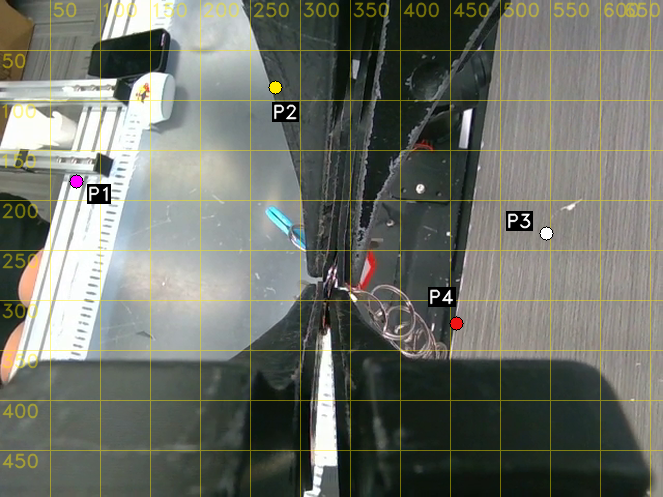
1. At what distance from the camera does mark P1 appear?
From the look of it, mark P1 is 61.4 centimetres from the camera.
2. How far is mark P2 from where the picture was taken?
The z-distance from the camera to mark P2 is 9.2 centimetres.
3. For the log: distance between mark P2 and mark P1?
The estimated distance from mark P1 to mark P2 is 64.9 centimetres.
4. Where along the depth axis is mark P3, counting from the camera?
In camera coordinates, mark P3 has a depth of 42.8 centimetres.
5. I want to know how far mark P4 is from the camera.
From the viewpoint of this photo, mark P4 is 43.7 centimetres away.
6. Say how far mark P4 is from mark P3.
From mark P4 to mark P3 it is 13.5 centimetres.
